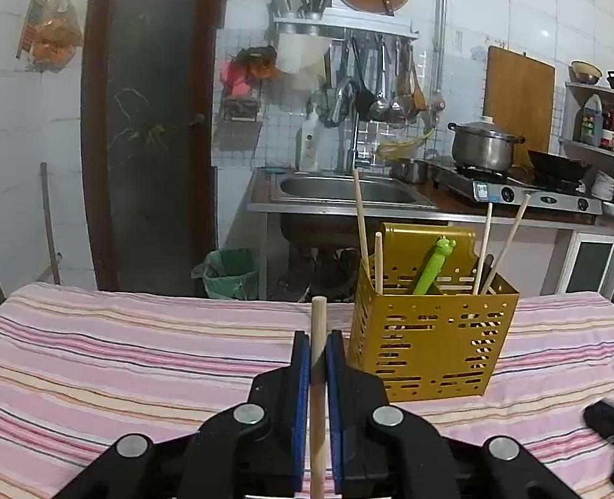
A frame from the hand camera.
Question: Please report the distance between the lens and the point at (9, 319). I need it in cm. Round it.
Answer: Maybe 39 centimetres.

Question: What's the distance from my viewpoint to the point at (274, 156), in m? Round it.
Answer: Maybe 1.55 metres.

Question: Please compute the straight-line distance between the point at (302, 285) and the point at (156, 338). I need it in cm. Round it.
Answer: About 113 centimetres, straight-line.

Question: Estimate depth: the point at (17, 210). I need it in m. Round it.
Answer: Depth: 1.27 metres.

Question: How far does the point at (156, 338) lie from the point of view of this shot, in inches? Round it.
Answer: 16 inches or so.

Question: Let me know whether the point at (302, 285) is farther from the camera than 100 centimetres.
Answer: yes

